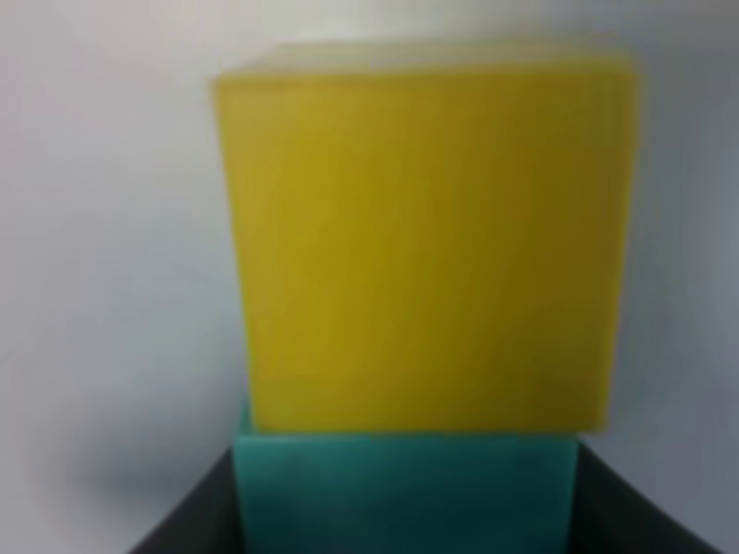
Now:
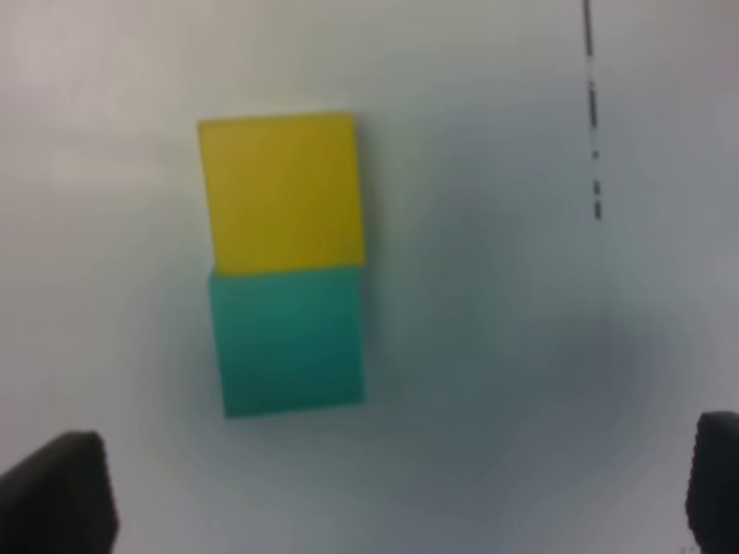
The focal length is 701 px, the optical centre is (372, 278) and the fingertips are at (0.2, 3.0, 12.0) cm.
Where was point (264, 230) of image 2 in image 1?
[361, 337]
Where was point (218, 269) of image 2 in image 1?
[254, 411]
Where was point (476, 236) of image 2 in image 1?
out of view
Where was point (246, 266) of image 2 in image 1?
[314, 407]
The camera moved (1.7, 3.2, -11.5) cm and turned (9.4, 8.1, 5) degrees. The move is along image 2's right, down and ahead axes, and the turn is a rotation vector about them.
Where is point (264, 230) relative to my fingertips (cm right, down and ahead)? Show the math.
In image 1: (361, 337)
Lens distortion: small
Corrected for the turn = (361, 337) rotated by (-9.4, -8.1, -5) degrees = (270, 462)
Shift in y = 462 - 230 = 232 px
Pixels from centre = 462 - 278 = 184 px
Depth = (focal length * move down - pixels from centre * move ahead) / shift = (701 * 3.2 - 184 * (-11.5)) / 232 = (2243.2 - (-2116)) / 232 = 4359.2 / 232 = 18.8 cm
Right of the camera = (x - centre x) * depth / focal length = (264 - 372) * 18.8 / 701 = -2.9 cm
Down from the camera = (y - centre y) * depth / focal length = (230 - 278) * 18.8 / 701 = -1.3 cm
Offset = (right, down, depth) - fingertips = (-2.9, -1.3, 18.8) - (0.2, 3.0, 12.0) = (-3.1, -4.3, 6.8) cm
If I closed now, would that point be between the fingertips? no
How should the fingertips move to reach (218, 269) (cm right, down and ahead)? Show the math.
In image 1: (254, 411)
Lens distortion: small
Corrected for the turn = (254, 411) rotated by (-9.4, -8.1, -5) degrees = (159, 558)
Shift in y = 558 - 269 = 289 px
Pixels from centre = 558 - 278 = 280 px
Depth = (focal length * move down - pixels from centre * move ahead) / shift = (701 * 3.2 - 280 * (-11.5)) / 289 = (2243.2 - (-3220)) / 289 = 5463.2 / 289 = 18.9 cm
Right of the camera = (x - centre x) * depth / focal length = (218 - 372) * 18.9 / 701 = -4.2 cm
Down from the camera = (y - centre y) * depth / focal length = (269 - 278) * 18.9 / 701 = -0.2 cm
Offset = (right, down, depth) - fingertips = (-4.2, -0.2, 18.9) - (0.2, 3.0, 12.0) = (-4.4, -3.2, 6.9) cm
If I closed now, would that point be between the fingertips? no
